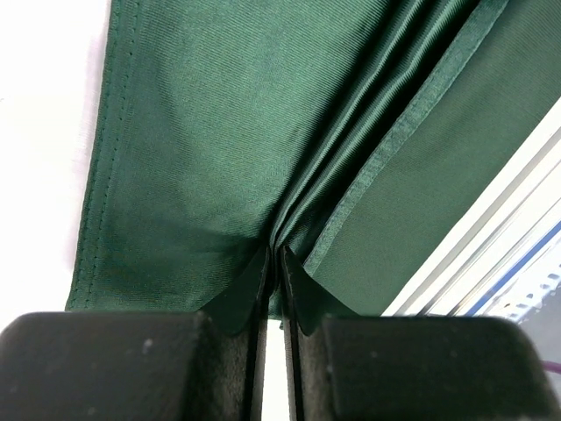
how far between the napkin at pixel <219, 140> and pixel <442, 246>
roughly 14.9 centimeters
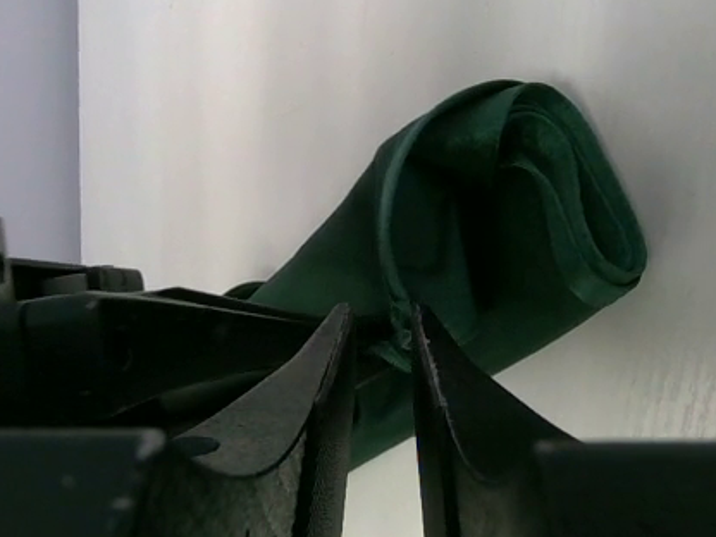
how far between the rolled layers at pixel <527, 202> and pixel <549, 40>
roughly 4.5 centimeters
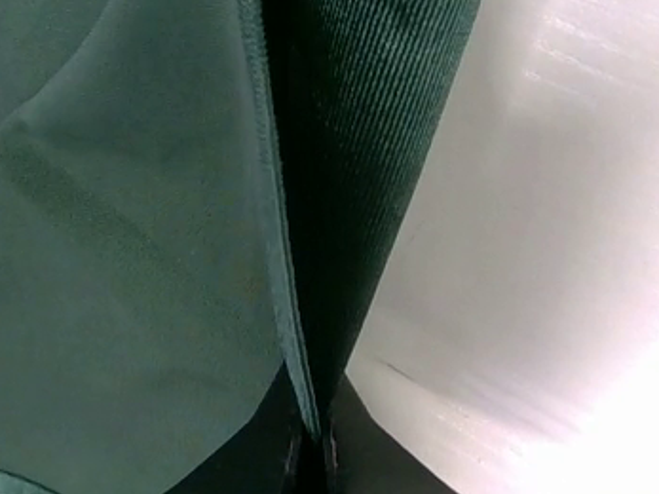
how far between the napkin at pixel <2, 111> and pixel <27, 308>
roughly 4.7 centimeters
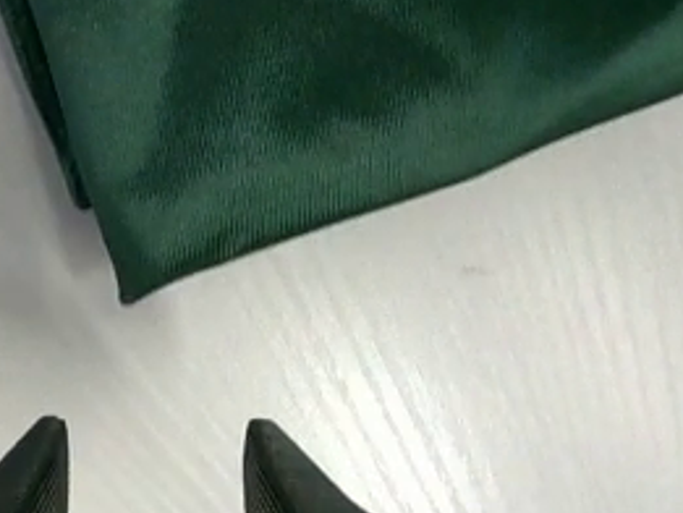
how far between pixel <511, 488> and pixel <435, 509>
roughly 1.8 centimeters
